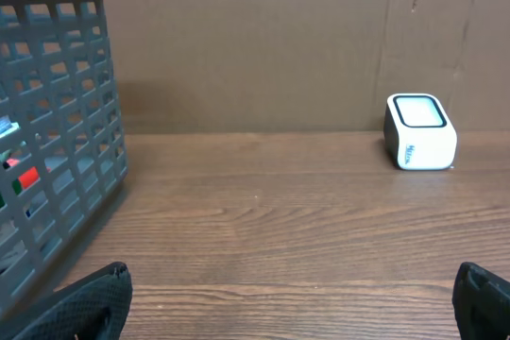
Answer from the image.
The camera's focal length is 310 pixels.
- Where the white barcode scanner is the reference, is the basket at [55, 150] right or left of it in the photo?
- left
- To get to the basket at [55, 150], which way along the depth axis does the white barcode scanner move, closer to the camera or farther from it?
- closer
